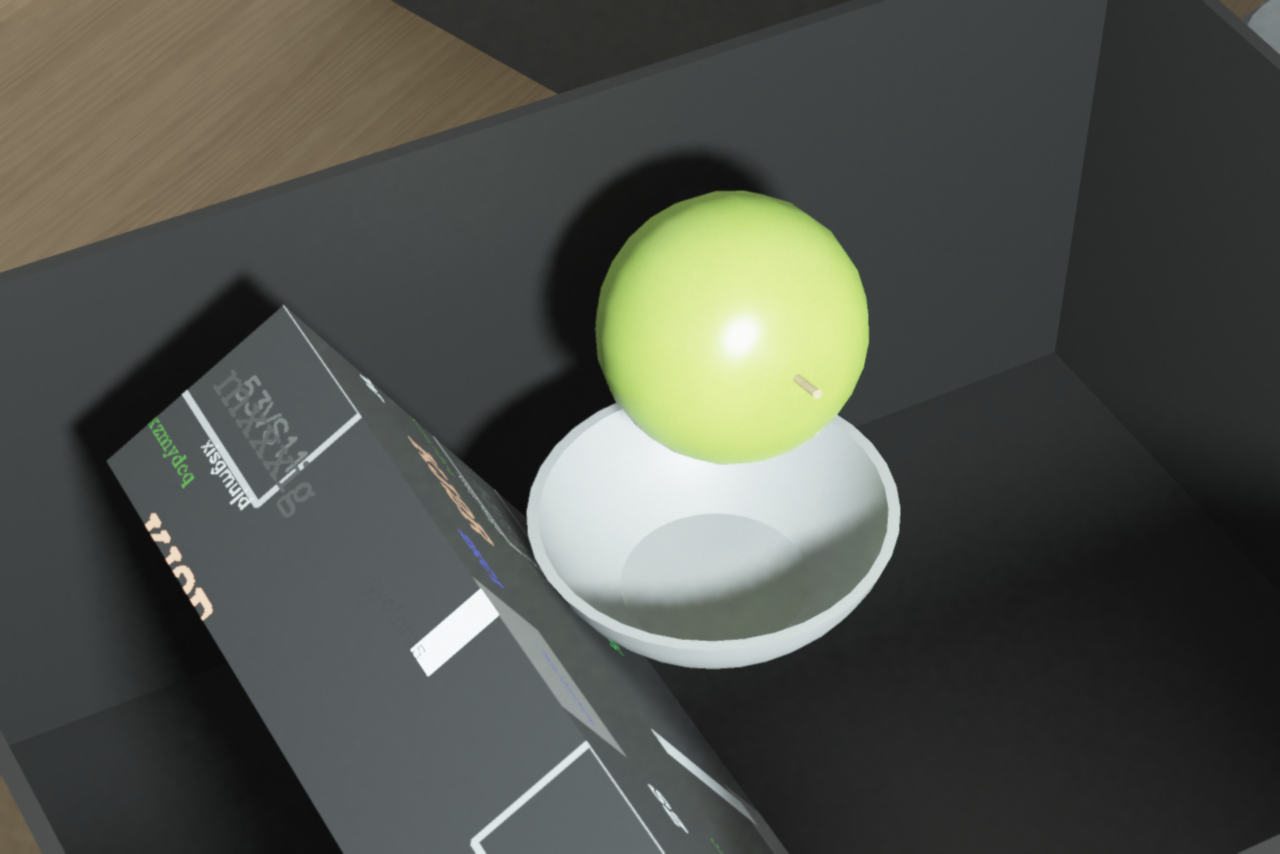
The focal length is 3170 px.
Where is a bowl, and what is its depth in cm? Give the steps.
Pixel: (711, 540)
Edges: (528, 528), (893, 548)
Size in pixels = sqrt((893 - 528)^2 + (548 - 528)^2) = 366 px
Real size ≈ 9.6 cm
Distance = focal length * real size / size in pixels = 3170 * 9.6 / 366 = 83.1 cm
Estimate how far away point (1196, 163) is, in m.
0.918
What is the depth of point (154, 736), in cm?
90.5
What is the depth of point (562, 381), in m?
0.920
